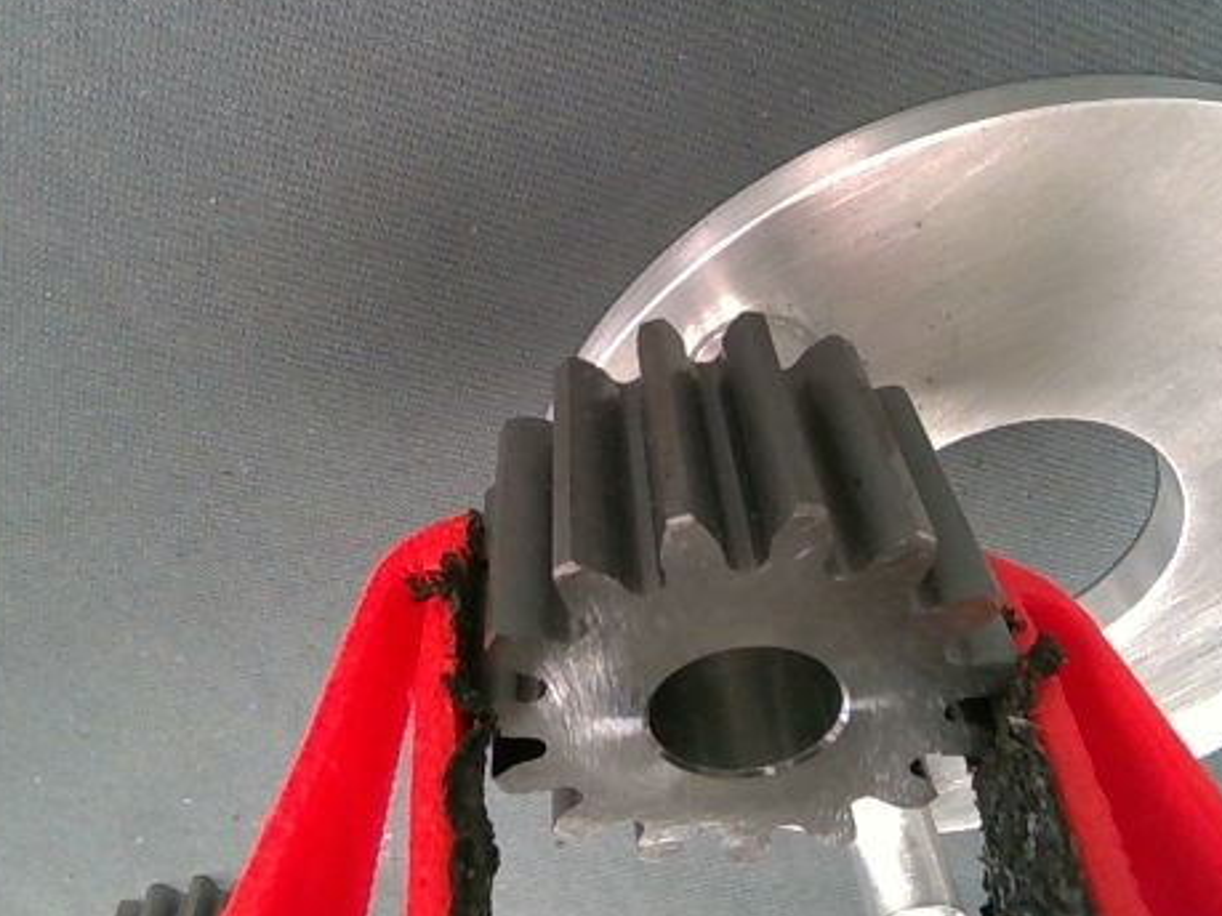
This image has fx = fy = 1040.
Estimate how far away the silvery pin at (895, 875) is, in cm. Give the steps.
Actual size ≈ 1.3 cm
Opposite edges: (861, 883), (945, 865)
Size in the image = √((945 - 861)² + (883 - 865)²) = 86 px
Distance = focal length · actual size / size in the image = 1040 · 1.3 / 86 = 15.7 cm
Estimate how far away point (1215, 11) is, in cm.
11.2
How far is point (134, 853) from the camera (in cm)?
17.7
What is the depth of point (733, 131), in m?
0.114
